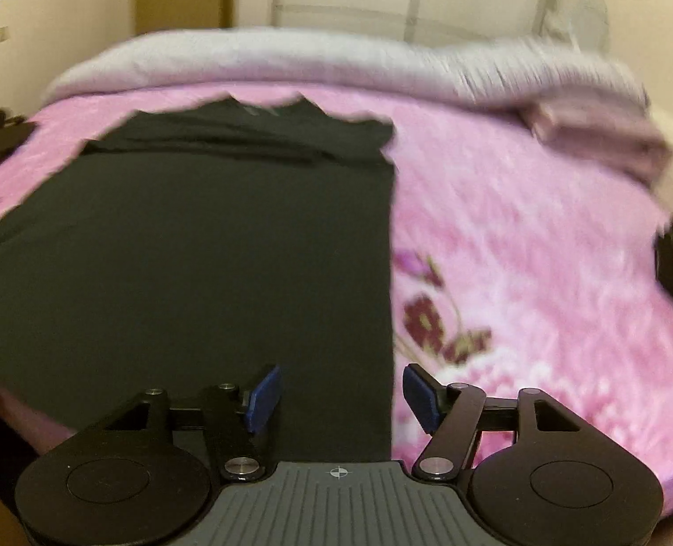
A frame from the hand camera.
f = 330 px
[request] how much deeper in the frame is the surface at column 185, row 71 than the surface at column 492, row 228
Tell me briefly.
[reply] About 34.9 centimeters further away.
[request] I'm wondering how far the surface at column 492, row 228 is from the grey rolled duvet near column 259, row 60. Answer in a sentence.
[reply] The distance is about 67.0 centimeters.
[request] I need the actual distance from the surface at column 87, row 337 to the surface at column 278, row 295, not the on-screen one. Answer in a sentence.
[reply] That's roughly 14.5 centimeters.
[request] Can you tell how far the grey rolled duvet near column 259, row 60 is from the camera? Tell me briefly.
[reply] Around 66.1 centimeters.
